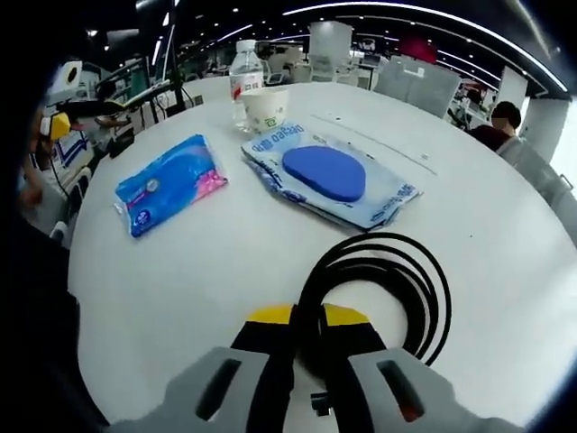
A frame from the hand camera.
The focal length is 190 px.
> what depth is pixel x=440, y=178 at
approx. 10.1 inches
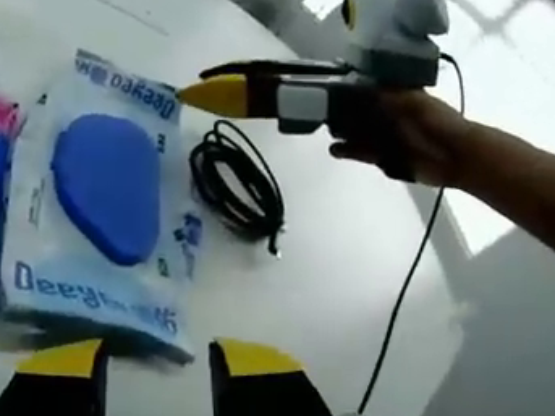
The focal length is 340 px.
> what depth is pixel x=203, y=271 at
approx. 9.1 inches
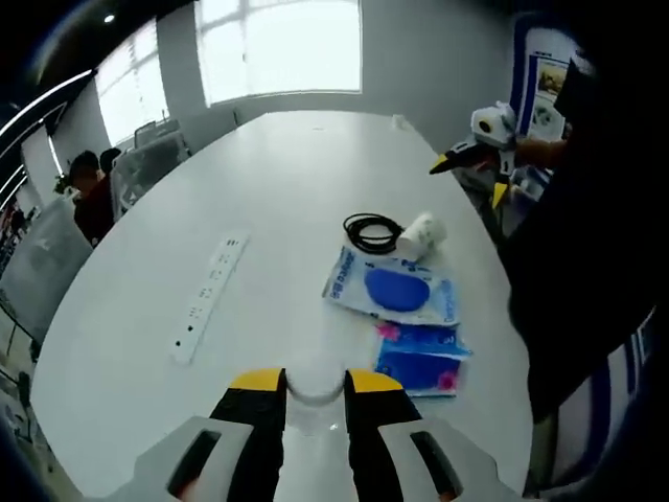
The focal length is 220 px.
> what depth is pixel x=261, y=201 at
approx. 21.7 inches
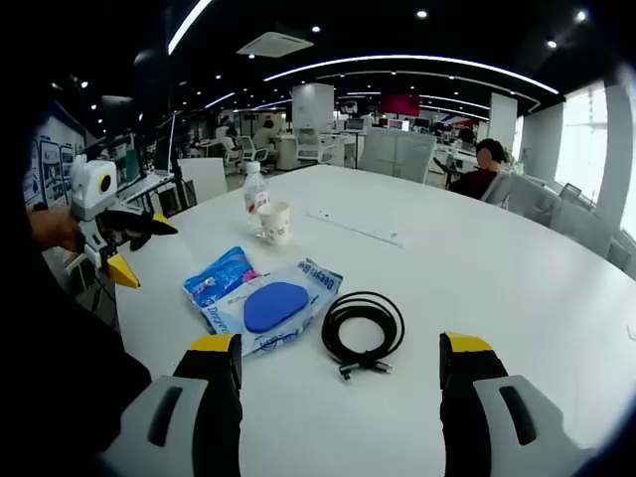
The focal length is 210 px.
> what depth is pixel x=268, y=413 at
approx. 6.9 inches
